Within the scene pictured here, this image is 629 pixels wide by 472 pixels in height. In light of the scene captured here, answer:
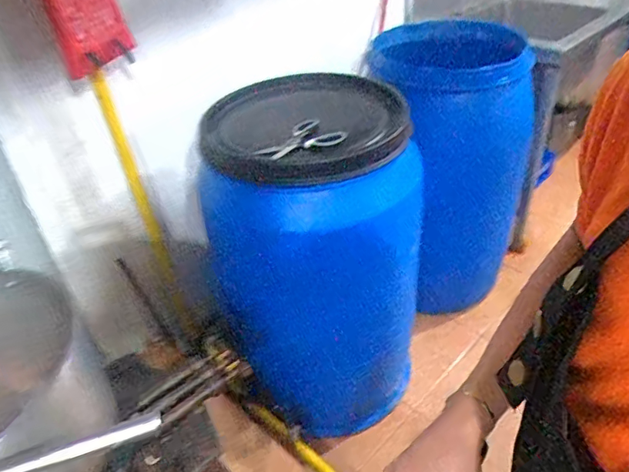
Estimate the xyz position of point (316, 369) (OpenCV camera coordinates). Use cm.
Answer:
(0.4, 37.3, 136.7)

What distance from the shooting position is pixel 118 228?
48.59 inches

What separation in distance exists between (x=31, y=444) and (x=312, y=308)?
31.79 inches

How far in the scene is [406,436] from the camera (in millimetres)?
1492

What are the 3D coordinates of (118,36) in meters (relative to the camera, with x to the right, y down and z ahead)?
(-0.414, -0.422, 1.042)

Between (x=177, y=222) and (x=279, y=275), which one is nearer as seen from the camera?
(x=279, y=275)

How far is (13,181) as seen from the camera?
108.4cm

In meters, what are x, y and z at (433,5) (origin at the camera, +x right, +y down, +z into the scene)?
(0.399, -0.777, 1.654)

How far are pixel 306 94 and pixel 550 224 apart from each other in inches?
59.79

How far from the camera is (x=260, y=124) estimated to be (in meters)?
1.11

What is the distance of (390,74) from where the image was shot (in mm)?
1303

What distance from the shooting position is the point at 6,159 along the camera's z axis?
1050 mm

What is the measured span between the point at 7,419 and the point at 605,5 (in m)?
2.48

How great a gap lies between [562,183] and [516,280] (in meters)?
0.59

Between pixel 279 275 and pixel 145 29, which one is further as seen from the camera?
pixel 279 275

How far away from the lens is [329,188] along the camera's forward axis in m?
0.98

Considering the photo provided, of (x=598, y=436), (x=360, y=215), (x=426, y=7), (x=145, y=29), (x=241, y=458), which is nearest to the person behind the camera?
(x=598, y=436)

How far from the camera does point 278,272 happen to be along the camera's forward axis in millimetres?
1187

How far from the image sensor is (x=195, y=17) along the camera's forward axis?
1.17 meters

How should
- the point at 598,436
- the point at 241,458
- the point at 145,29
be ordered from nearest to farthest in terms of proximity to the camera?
the point at 598,436 → the point at 145,29 → the point at 241,458

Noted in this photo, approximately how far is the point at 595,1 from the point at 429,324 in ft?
5.04

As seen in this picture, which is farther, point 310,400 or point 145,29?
point 310,400

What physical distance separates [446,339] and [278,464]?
2.478 feet
